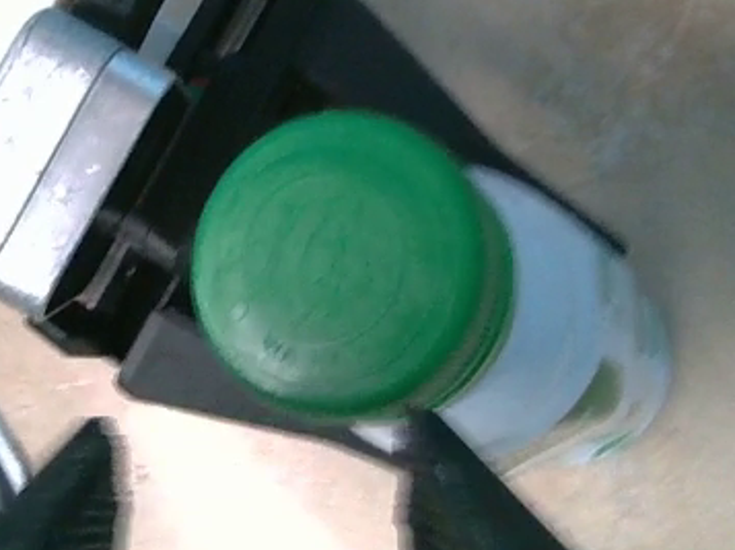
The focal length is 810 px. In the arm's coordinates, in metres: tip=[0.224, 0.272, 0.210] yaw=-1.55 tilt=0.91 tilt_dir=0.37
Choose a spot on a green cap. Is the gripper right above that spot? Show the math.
Green cap: pixel (348, 258)
Spot straight below the gripper: (510, 467)
Offset right in the picture ~ 0.011 m, ignoring height (the point only appears left of the landing spot because of the viewpoint)
Offset up in the picture ~ 0.024 m
Picture right, in the arm's axes = (cos(yaw), sin(yaw)) = (cos(-1.55), sin(-1.55)) = (0.021, -1.000)
Picture up, in the arm's axes = (-sin(yaw), cos(yaw)) = (1.000, 0.021)
Move = offset right * picture right + offset up * picture up = 0.011 * (0.021, -1.000) + 0.024 * (1.000, 0.021) = (0.024, -0.010) m
Goal = tip + move = (0.224, 0.272) + (0.024, -0.010) = (0.248, 0.262) m
Distance to move = sqrt(0.024**2 + (-0.010)**2) = 0.026 m
Lined up (within 0.02 m)? 0.026 >= 0.02, so no
